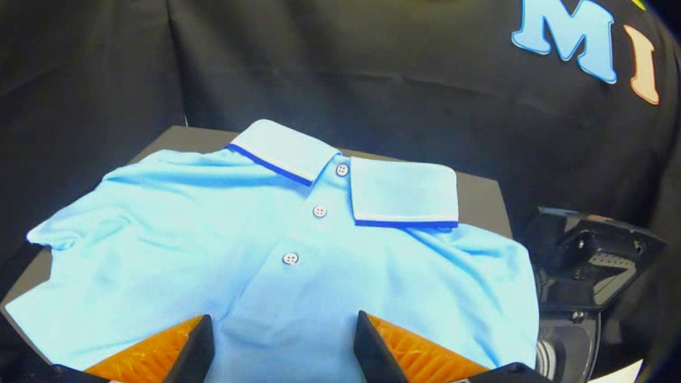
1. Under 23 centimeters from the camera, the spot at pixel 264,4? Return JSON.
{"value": false}
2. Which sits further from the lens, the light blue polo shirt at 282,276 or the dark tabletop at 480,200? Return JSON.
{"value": "dark tabletop"}
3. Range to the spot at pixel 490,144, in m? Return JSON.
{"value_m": 0.769}
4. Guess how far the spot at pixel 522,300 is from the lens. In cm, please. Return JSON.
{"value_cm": 17.0}
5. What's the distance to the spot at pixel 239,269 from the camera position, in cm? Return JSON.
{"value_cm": 17.2}
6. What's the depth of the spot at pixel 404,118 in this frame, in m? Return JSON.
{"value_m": 0.783}
